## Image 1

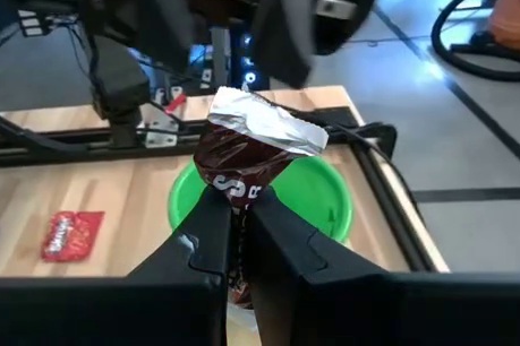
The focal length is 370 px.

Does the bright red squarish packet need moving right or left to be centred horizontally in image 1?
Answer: right
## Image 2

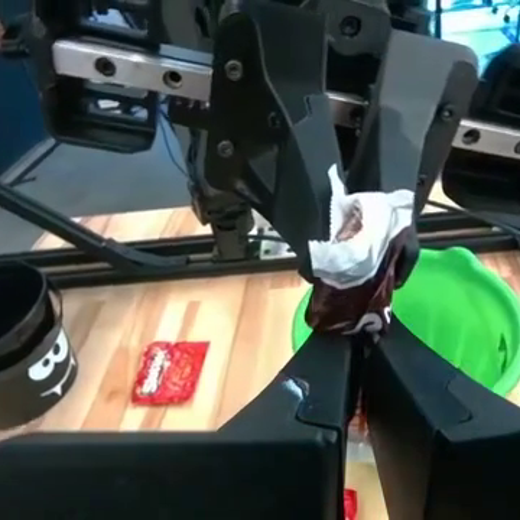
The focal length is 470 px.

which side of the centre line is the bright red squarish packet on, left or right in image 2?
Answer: left
